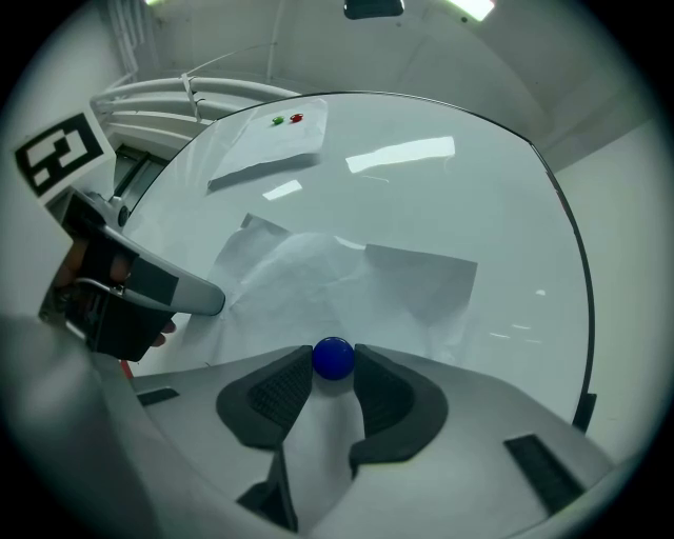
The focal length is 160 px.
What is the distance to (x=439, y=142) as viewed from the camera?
0.598ft

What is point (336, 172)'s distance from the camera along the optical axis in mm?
174

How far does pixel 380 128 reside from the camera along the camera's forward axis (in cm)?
20.8

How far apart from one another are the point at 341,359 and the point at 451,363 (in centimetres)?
8.1

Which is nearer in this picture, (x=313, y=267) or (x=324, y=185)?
(x=313, y=267)

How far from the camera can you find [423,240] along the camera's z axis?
12.8cm

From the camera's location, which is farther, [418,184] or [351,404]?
[418,184]

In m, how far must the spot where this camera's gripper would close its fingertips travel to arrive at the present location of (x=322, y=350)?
0.010

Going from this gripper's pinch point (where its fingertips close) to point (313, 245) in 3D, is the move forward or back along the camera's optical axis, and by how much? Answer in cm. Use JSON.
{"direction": "forward", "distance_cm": 2.8}

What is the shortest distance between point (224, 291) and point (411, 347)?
0.541 ft

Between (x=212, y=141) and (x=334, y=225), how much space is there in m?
0.526

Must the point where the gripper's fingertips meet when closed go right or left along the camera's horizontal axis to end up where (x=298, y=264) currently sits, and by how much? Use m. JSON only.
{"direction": "left", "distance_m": 0.025}

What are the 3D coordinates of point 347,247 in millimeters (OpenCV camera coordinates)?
(8, -16, 130)

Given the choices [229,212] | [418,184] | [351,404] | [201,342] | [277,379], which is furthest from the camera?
[229,212]

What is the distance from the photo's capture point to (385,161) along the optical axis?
0.565 ft

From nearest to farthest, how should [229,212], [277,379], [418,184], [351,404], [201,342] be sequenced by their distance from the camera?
[277,379], [351,404], [201,342], [418,184], [229,212]

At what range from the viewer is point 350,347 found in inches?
4.35

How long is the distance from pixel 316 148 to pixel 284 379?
0.244 meters

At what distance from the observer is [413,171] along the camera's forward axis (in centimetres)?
16.1

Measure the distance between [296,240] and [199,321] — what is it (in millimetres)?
129

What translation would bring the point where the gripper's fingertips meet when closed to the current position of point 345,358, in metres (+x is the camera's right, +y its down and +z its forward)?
(0.014, 0.015, 0.002)

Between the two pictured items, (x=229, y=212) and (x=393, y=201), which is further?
(x=229, y=212)

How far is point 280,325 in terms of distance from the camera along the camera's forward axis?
0.116 metres

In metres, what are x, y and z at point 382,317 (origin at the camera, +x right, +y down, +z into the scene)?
(0.033, 0.036, 0.109)

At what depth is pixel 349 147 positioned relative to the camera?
7.59 inches

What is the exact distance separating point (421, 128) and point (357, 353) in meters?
0.339

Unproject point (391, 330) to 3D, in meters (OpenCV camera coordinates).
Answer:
(0.039, 0.045, 0.105)
